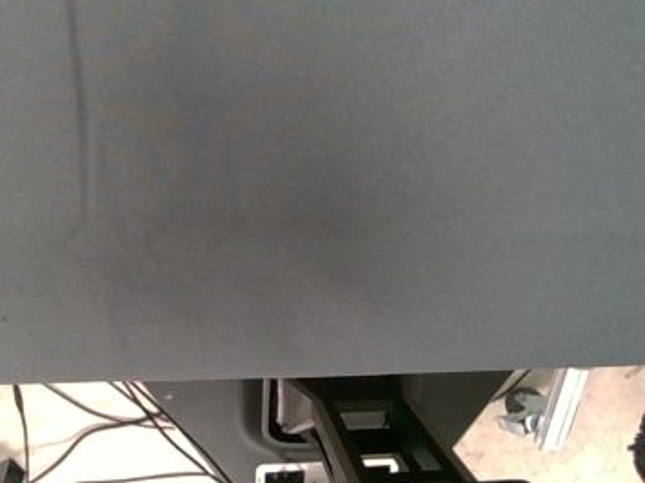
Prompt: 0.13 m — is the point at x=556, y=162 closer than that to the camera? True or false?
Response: false

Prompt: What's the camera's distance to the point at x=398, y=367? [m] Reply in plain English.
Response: It's 0.293 m away.

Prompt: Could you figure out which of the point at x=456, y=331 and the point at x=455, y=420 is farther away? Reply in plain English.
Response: The point at x=455, y=420.

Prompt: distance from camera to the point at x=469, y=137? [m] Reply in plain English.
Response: It's about 0.254 m away.

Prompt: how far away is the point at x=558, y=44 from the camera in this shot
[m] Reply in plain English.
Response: Roughly 0.244 m from the viewpoint.

